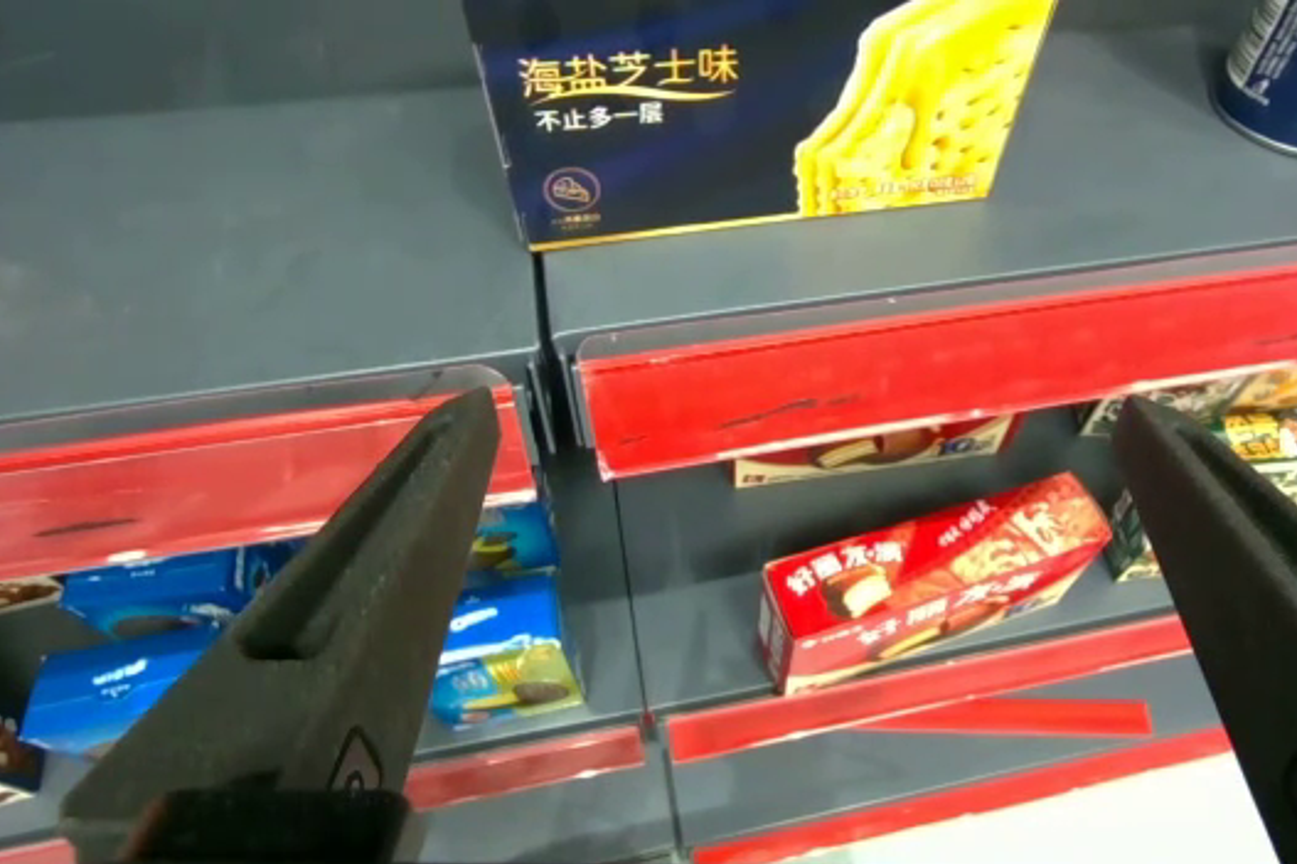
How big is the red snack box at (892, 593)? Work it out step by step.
Real size ≈ 23.3 cm
Edge pixels: (761, 634), (1109, 527)
Apparent size = √((1109 - 761)² + (634 - 527)²) = 364 px
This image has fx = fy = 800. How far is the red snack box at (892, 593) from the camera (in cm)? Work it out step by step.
Depth = focal length · real size / apparent size = 800 · 23.3 / 364 = 51.2 cm
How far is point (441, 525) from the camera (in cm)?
9.5
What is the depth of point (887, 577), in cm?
48.3
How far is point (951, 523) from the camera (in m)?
0.499
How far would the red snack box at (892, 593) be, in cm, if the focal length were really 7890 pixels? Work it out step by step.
Depth = focal length · real size / apparent size = 7890 · 23.3 / 364 = 505.0 cm
